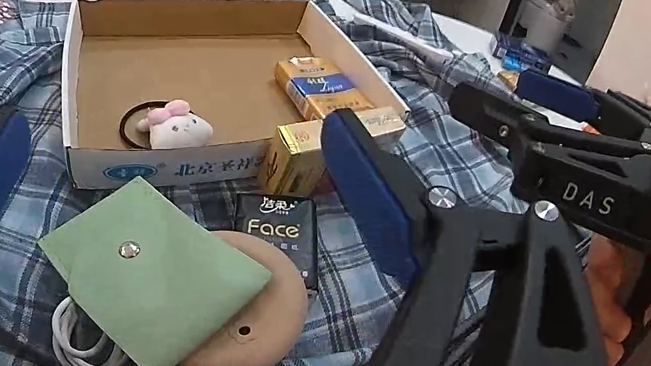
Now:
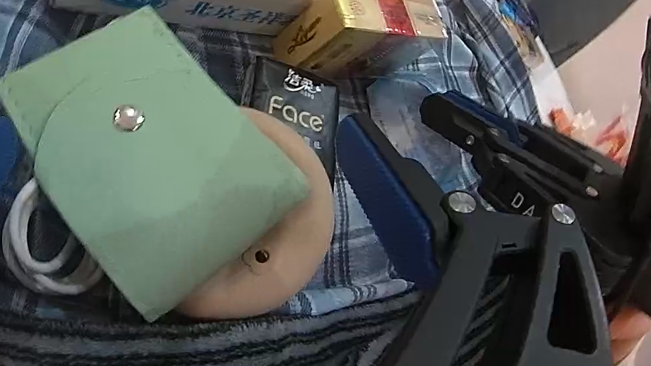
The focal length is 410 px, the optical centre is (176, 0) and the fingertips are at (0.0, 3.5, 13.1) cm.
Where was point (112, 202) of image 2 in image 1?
[124, 304]
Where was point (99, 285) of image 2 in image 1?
out of view
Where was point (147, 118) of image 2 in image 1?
[142, 247]
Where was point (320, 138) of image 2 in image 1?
[297, 242]
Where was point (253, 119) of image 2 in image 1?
[223, 237]
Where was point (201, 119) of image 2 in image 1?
[182, 242]
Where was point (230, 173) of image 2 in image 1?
[207, 274]
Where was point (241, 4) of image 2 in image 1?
[214, 159]
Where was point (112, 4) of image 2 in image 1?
[116, 180]
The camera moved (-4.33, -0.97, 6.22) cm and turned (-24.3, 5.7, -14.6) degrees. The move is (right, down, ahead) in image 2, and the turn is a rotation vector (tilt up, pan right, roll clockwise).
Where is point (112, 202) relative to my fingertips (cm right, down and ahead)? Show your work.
In image 1: (124, 304)
Lens distortion: too large to triangulate
Estimated depth ≈ 11.1 cm
Right of the camera ≈ -1.9 cm
Down from the camera ≈ 6.1 cm
From the fingertips = (right, down, depth) − fingertips = (-1.9, 6.1, 11.1) − (0.0, 3.5, 13.1) = (-1.9, 2.6, -2.0) cm
Between the fingers? no
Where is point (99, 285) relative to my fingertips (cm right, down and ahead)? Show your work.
In image 1: out of view, so can't triangulate
Estimated depth ≈ 11.1 cm
Right of the camera ≈ -2.6 cm
Down from the camera ≈ 9.6 cm
From the fingertips = (right, down, depth) − fingertips = (-2.6, 9.6, 11.1) − (0.0, 3.5, 13.1) = (-2.6, 6.1, -2.0) cm
Between the fingers? no
